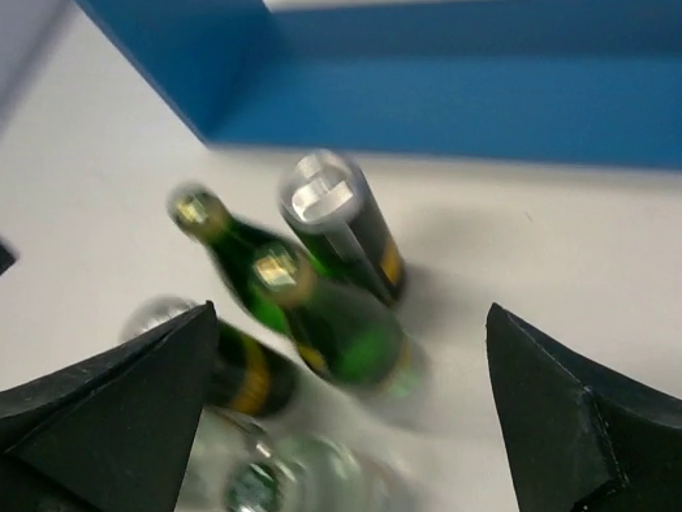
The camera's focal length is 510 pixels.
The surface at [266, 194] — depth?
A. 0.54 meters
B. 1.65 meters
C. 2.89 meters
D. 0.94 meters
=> A. 0.54 meters
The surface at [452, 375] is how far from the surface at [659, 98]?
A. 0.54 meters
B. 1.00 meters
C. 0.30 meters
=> C. 0.30 meters
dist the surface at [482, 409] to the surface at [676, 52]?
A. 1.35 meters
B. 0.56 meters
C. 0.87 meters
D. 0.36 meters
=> D. 0.36 meters
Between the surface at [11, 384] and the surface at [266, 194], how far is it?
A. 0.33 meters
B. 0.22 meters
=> A. 0.33 meters
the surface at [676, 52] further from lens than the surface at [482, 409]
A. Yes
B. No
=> A. Yes
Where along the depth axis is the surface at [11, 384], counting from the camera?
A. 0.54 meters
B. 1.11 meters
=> A. 0.54 meters
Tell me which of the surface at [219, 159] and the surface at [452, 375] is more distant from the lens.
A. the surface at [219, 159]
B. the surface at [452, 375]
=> A. the surface at [219, 159]
